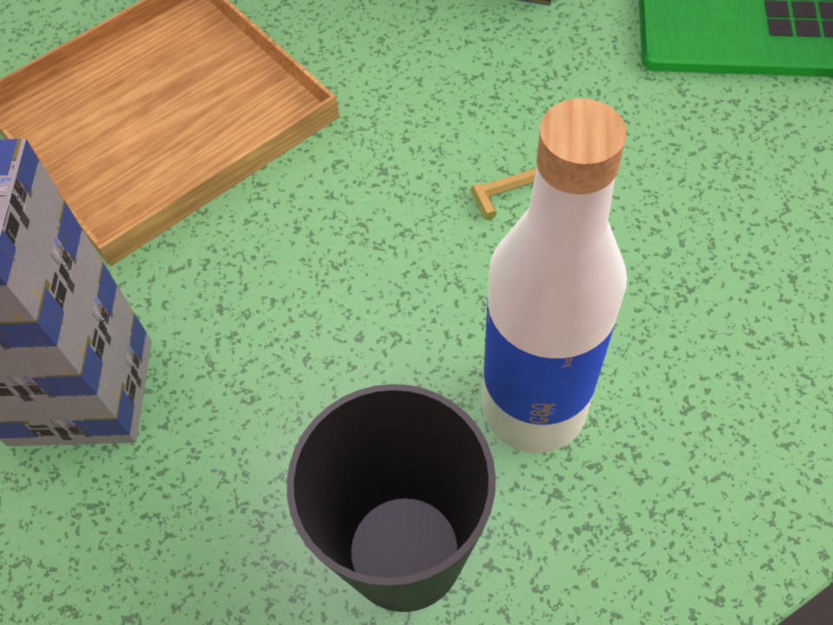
> From where the camera stands, is the surface at [233, 108] or the bottle at [556, 285] closer?
the bottle at [556, 285]
> The cup at [392, 492] is how far from the hex key at [496, 188]? In m, please.
0.215 m
> How far from the camera would you say the surface at [336, 425] is? In m, please.
0.403 m
> Determine the distance from the bottle at [556, 285] to the surface at [417, 503]. In m, please.
0.174 m
> what depth is the surface at [395, 483] at
In m, please.
0.470 m
